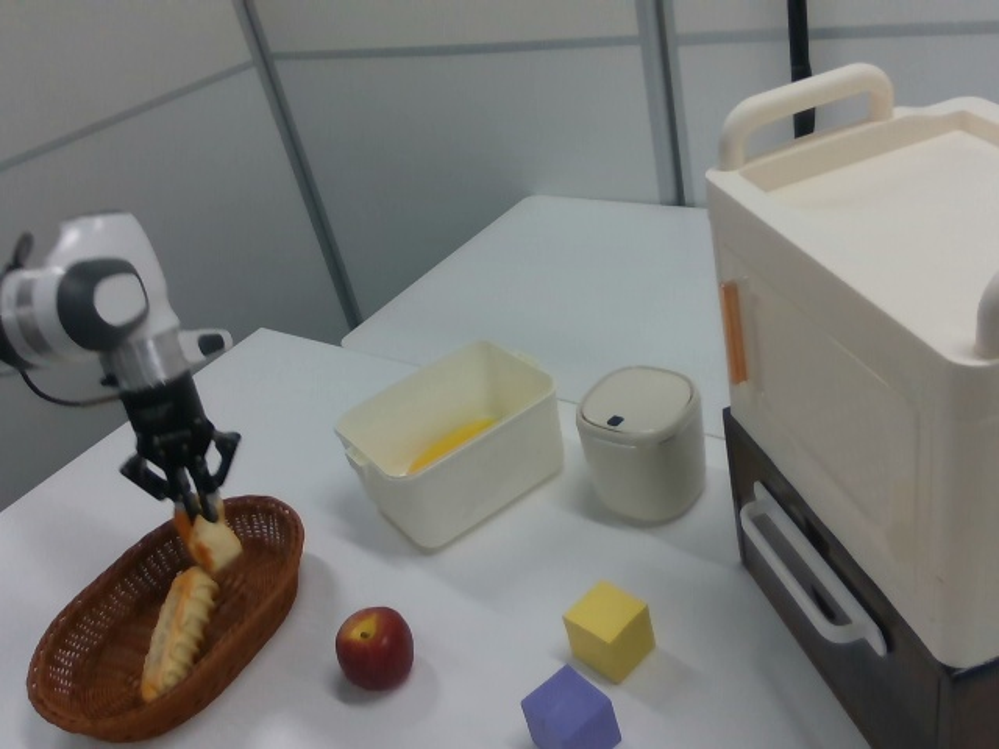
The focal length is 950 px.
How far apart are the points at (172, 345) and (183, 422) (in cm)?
8.3
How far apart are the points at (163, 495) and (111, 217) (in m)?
0.311
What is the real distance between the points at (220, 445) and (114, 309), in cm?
21.3
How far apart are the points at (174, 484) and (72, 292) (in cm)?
26.9
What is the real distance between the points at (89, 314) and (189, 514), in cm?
28.5
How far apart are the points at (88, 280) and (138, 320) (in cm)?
7.2
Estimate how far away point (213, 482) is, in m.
1.054
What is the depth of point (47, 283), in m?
0.871
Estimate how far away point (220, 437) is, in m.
1.047
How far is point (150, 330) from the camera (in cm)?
97.8
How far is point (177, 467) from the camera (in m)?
1.047
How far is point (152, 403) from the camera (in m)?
0.998
